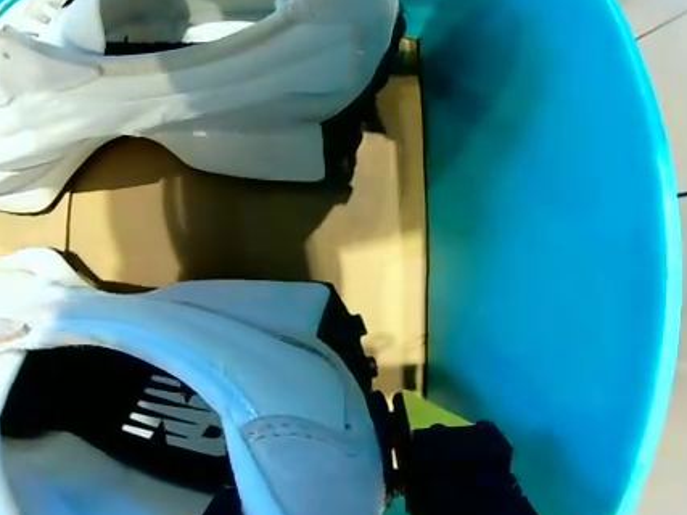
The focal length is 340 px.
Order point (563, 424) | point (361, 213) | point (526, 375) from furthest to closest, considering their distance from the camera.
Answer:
point (361, 213) > point (526, 375) > point (563, 424)

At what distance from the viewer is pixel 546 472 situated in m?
0.07

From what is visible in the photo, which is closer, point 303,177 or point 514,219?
point 514,219

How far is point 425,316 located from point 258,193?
0.11 m

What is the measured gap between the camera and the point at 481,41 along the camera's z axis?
0.366 feet

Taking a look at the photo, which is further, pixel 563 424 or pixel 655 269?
pixel 563 424

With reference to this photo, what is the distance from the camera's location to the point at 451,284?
0.15 meters

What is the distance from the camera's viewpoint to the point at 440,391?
0.16m

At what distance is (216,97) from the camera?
9.6 cm

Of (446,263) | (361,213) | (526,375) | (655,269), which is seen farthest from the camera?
(361,213)

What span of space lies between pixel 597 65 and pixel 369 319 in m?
0.15

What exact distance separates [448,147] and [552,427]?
5.05 inches

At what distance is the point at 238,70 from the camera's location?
0.282ft

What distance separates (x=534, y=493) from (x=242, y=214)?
175mm

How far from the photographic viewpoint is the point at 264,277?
0.17 meters

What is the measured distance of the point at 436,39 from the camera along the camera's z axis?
15.5 centimetres

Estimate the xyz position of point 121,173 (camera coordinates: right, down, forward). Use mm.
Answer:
(-128, -48, 160)

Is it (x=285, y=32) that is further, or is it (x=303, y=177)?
(x=303, y=177)

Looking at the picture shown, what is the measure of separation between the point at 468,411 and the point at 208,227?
0.15 meters

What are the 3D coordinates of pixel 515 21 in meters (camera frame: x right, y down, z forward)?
(0.059, -0.084, 0.088)

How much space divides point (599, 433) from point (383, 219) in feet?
0.46

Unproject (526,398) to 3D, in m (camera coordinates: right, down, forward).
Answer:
(0.058, 0.045, 0.091)

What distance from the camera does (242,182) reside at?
0.17 m
